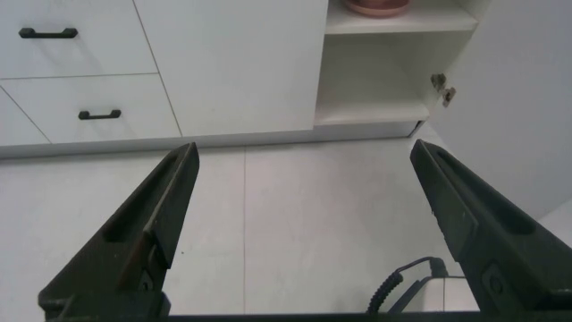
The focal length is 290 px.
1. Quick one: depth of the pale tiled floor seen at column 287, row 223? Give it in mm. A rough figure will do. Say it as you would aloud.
eight hundred millimetres
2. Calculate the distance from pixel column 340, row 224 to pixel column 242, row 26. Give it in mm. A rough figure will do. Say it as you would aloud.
five hundred fifty-two millimetres
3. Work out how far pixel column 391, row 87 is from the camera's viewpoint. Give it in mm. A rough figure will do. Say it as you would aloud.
one thousand six millimetres
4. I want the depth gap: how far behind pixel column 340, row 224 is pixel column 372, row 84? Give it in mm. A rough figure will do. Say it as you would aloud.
two hundred six millimetres
